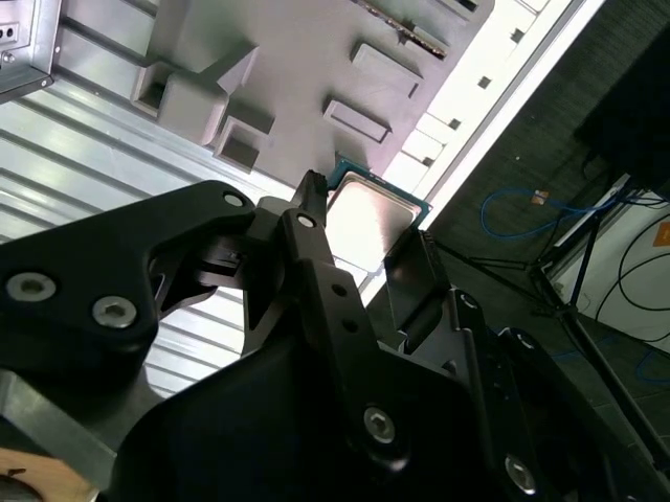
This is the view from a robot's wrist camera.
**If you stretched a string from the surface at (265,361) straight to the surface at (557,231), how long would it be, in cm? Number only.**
153.7

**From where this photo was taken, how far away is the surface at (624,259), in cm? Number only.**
131.8

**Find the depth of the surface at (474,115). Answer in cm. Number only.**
35.5

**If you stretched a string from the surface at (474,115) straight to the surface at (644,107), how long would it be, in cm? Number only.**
102.2

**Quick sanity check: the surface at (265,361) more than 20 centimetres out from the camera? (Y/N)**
N.

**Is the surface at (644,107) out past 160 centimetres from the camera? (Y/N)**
N.

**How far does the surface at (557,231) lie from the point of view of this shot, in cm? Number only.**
140.0

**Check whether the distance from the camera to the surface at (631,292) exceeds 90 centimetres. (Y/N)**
Y.

